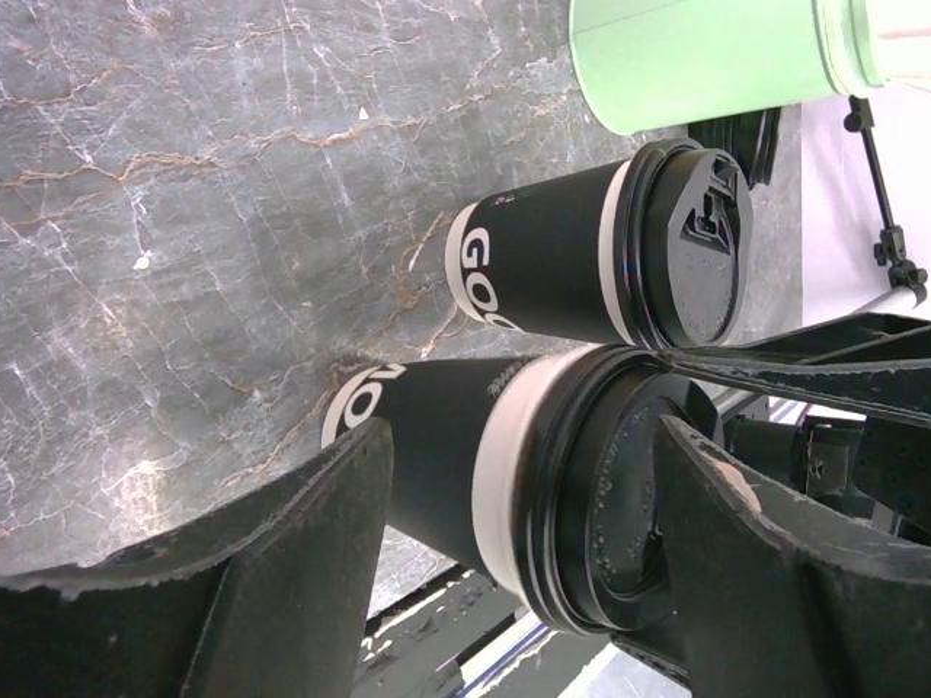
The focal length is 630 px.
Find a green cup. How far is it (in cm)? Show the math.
Position in the image: (682, 61)
Endpoints: (575, 67), (877, 67)
Span in the image = 877 - 575 = 302 px
Actual span ~ 15.9 cm
Depth = focal length * actual span / span in the image = 630 * 15.9 / 302 = 33.2 cm
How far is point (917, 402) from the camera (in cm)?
15.3
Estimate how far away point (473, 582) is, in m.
0.326
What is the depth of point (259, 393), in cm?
22.9
